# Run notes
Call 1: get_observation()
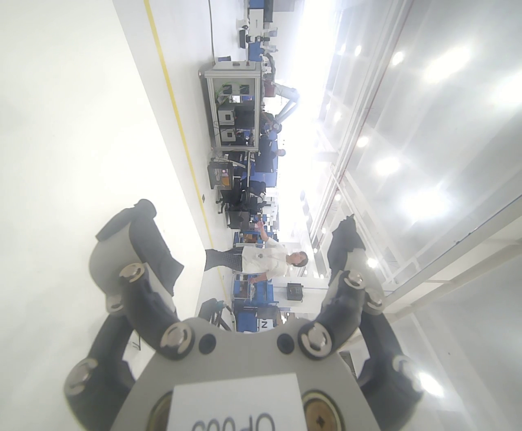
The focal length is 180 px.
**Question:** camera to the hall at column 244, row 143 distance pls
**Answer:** 3.36 meters.

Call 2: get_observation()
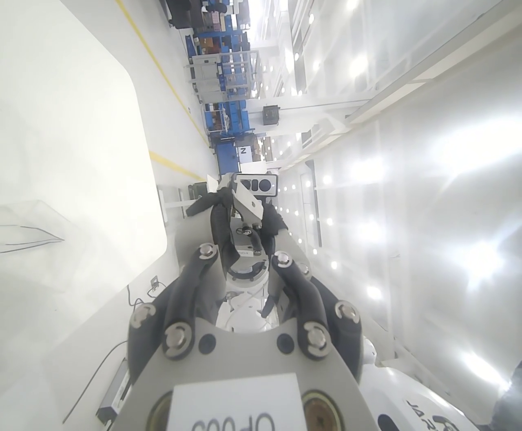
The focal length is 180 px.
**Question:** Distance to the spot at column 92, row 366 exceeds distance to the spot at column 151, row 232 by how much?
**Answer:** 0.42 meters.

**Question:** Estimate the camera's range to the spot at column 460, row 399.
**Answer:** 3.59 meters.

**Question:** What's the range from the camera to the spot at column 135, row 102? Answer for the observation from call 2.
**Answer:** 0.58 meters.

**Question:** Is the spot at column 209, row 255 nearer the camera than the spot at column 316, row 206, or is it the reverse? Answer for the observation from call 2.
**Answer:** The spot at column 209, row 255.

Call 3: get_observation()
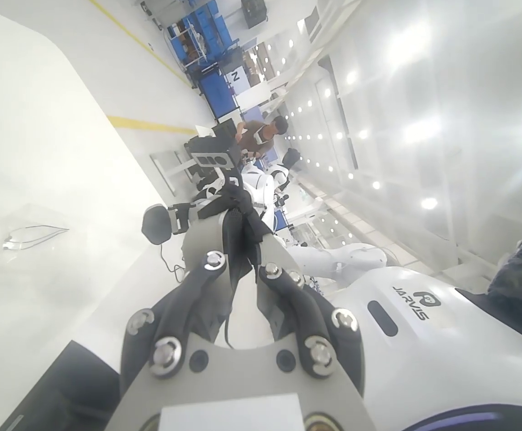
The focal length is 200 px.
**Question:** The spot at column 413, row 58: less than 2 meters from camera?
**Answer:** No.

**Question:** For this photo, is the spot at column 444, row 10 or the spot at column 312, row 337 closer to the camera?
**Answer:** The spot at column 312, row 337.

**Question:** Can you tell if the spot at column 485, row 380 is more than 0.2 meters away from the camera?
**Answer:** Yes.

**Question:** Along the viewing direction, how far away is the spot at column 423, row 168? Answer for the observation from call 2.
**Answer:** 3.86 meters.

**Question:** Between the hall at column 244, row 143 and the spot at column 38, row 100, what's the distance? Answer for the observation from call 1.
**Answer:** 3.36 meters.

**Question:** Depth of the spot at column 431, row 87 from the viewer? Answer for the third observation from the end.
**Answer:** 3.32 meters.

